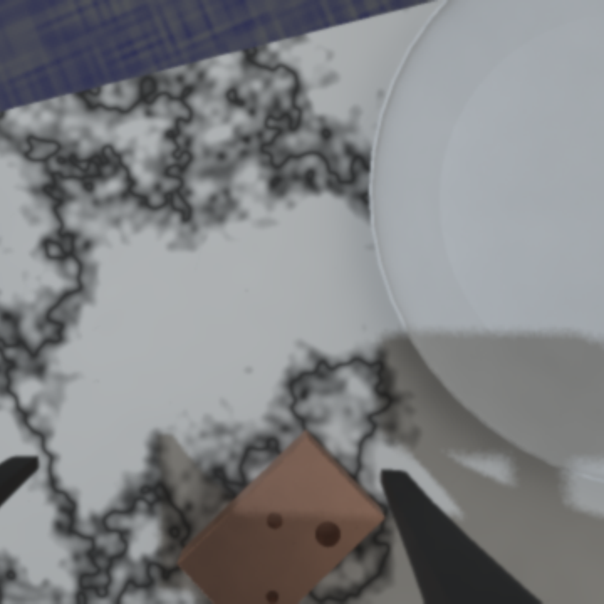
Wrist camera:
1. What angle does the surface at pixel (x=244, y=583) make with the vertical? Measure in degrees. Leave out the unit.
90
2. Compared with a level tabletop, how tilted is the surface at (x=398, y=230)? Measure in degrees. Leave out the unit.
22
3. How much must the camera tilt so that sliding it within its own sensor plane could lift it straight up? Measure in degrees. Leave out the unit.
87
